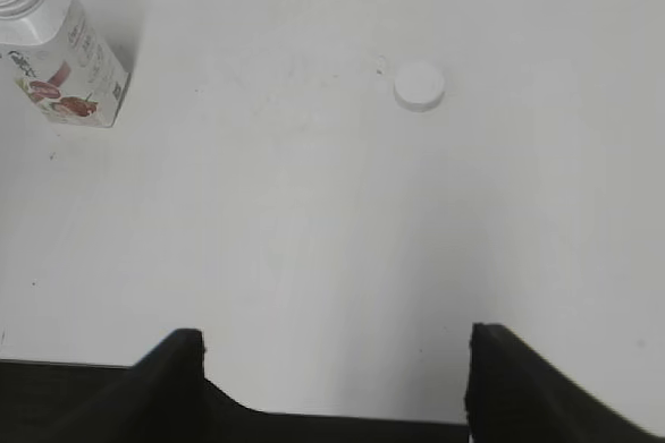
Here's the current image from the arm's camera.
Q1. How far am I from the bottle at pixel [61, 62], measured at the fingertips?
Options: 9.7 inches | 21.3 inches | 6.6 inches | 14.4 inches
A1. 14.4 inches

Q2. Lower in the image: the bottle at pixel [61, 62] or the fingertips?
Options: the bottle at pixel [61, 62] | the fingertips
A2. the fingertips

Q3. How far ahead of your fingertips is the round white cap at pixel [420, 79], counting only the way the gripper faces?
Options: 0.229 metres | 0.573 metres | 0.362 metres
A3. 0.362 metres

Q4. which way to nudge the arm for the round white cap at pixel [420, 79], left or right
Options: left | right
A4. right

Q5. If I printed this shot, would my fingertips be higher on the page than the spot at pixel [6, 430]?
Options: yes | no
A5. yes

